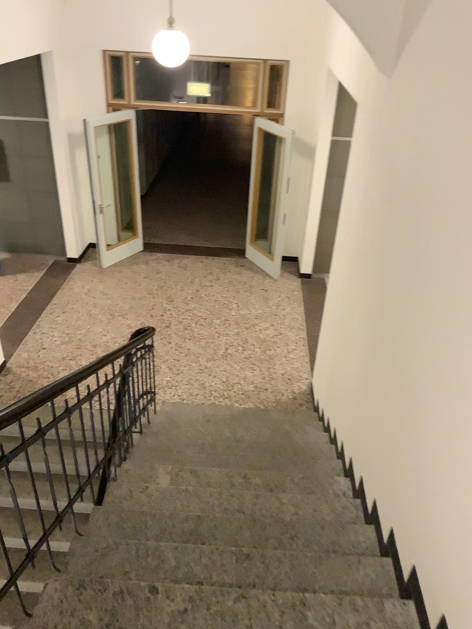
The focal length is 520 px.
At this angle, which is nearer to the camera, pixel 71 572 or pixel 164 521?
pixel 71 572

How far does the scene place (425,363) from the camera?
2.24 metres

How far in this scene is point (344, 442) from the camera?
3715 mm

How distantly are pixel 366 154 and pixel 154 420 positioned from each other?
2760 millimetres

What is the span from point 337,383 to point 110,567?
233cm

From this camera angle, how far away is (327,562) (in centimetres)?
244

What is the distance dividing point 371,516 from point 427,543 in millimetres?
902

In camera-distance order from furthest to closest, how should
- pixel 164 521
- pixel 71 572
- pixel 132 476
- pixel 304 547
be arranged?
1. pixel 132 476
2. pixel 164 521
3. pixel 304 547
4. pixel 71 572

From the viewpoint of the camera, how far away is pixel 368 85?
3594 mm

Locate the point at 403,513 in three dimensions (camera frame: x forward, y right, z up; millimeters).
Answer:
(2387, 765, -937)

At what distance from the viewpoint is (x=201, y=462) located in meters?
3.70

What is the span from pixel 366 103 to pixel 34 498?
321 centimetres

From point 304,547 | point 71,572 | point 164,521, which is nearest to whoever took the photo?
point 71,572

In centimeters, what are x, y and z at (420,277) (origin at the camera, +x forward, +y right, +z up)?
(238, 84, 14)

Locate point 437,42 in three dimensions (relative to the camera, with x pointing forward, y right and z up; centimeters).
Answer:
(237, 91, 120)

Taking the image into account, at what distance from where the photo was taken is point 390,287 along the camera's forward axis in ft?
9.34

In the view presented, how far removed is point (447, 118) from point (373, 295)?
1.26 m

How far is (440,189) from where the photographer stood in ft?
7.18

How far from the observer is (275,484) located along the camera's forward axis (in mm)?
3375

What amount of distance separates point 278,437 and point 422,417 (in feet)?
7.22

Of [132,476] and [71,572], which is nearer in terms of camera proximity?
[71,572]

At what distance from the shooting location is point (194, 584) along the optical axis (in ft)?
7.36

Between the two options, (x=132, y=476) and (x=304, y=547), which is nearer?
(x=304, y=547)
